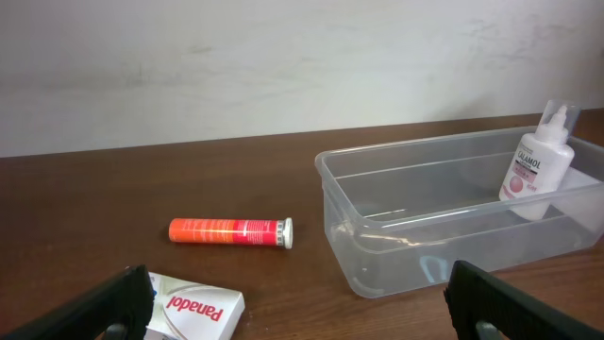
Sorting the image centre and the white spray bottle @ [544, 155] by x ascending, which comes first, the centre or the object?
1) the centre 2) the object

1

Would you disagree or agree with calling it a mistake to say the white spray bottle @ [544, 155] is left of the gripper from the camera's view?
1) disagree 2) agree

2

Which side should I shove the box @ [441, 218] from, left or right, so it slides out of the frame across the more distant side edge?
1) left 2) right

2

